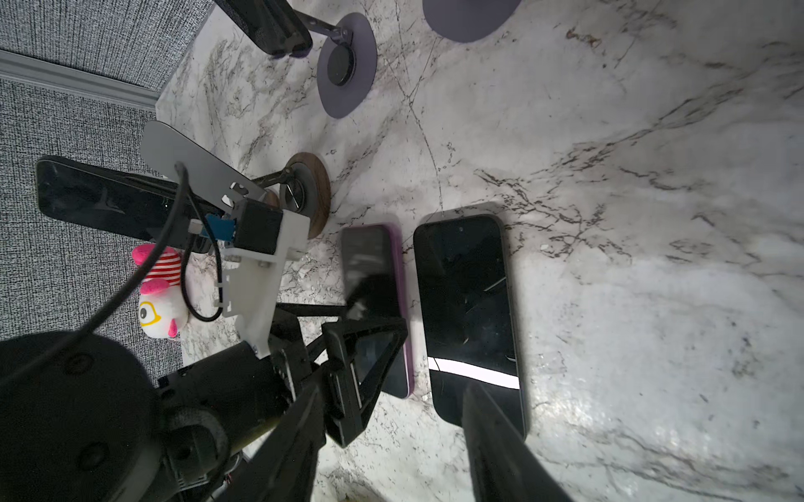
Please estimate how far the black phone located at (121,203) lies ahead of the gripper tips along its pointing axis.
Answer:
About 21.3 cm.
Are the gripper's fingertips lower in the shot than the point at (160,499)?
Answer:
No.
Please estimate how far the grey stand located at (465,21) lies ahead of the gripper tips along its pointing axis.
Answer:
About 17.5 cm.
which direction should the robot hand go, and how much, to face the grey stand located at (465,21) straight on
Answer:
About 5.5 cm right and 12.7 cm up.
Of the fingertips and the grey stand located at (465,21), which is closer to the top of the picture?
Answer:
The grey stand located at (465,21) is nearer the top of the picture than the fingertips.
